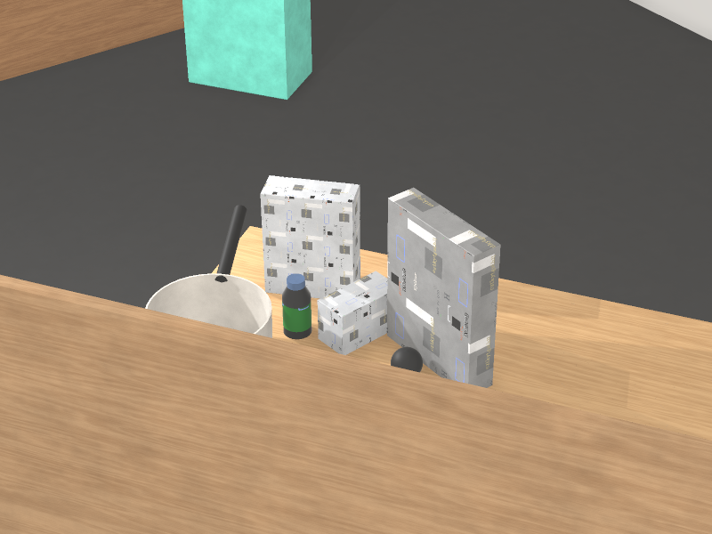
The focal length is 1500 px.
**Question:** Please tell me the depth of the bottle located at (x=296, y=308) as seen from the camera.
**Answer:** The depth is 8.0 feet.

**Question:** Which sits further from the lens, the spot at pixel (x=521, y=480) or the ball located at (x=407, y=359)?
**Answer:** The more distant is the ball located at (x=407, y=359).

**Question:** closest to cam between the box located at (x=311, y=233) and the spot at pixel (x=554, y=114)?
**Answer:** The box located at (x=311, y=233) is closer to the camera.

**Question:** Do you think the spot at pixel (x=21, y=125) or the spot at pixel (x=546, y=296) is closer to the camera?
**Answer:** The spot at pixel (x=546, y=296) sits closer.

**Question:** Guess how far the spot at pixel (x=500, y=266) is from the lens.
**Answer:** 14.0 feet or so.

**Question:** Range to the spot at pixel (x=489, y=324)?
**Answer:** Looks like 7.5 feet.

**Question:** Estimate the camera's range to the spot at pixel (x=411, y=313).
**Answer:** Maybe 7.9 feet.

